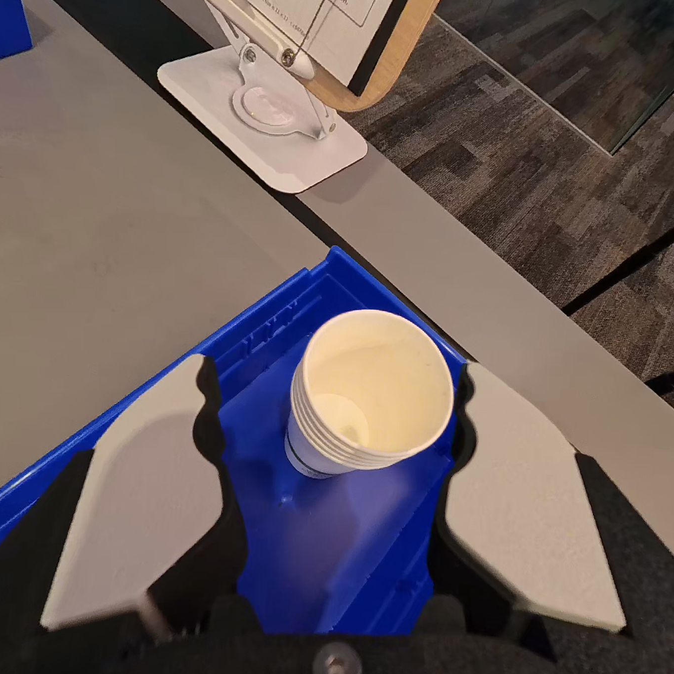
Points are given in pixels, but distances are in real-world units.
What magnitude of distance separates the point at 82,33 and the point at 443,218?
0.47 metres

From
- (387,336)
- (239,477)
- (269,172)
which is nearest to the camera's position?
(387,336)

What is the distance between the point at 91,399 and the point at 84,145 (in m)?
0.28

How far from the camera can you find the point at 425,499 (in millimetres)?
338

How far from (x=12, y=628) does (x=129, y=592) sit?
0.048 ft

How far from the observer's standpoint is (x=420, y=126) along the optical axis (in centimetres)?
196.1

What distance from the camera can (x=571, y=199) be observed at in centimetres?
201.5

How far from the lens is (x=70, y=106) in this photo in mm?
458

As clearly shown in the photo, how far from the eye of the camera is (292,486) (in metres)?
0.32

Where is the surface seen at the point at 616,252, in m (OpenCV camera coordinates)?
(1.284, -0.363, 1.902)

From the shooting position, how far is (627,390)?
1.568 feet

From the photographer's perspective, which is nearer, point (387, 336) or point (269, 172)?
point (387, 336)

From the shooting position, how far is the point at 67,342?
1.089 feet

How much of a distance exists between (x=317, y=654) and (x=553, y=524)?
1.86 inches

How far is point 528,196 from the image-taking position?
1.93 m

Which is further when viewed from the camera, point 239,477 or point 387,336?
point 239,477

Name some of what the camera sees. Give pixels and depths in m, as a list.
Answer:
- grey table (17, 249): 0.361 m
- white stand (276, 119): 0.521 m

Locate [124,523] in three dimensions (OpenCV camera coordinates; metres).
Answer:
(-0.037, 0.033, 0.066)
